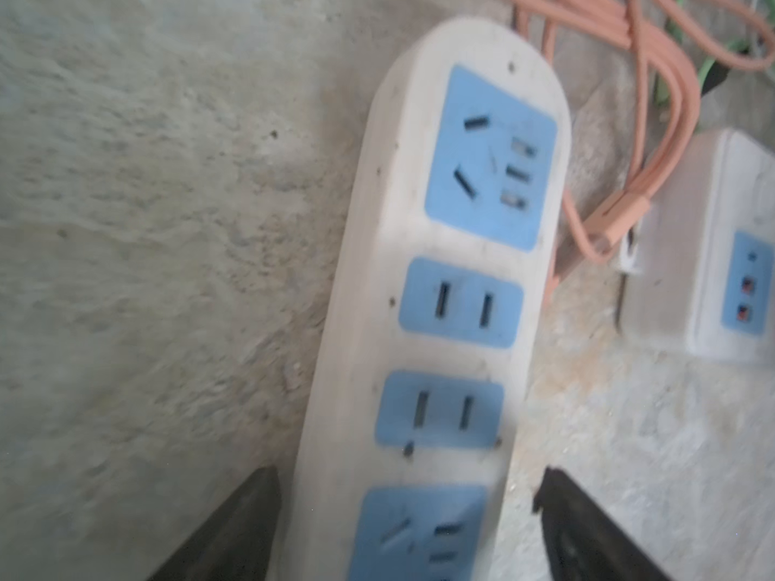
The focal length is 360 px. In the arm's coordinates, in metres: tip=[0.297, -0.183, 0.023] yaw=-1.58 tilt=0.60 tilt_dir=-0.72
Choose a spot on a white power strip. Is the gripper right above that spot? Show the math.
White power strip: pixel (425, 353)
Spot straight below the gripper: (403, 486)
Gap right in the image: about 0.001 m
Gap up in the image: about 0.034 m
Image right, in the arm's axes = (cos(yaw), sin(yaw)) = (cos(-1.58), sin(-1.58)) = (-0.009, -1.000)
Image up, in the arm's axes = (-sin(yaw), cos(yaw)) = (1.000, -0.009)
Move = gap right * image right + gap up * image up = 0.001 * (-0.009, -1.000) + 0.034 * (1.000, -0.009) = (0.034, -0.001) m
Target = tip + move = (0.297, -0.183) + (0.034, -0.001) = (0.331, -0.184) m
Distance to move = sqrt(0.034^2 + (-0.001)^2) = 0.034 m
Lined up (within 0.02 m)? 0.034 >= 0.02, so no
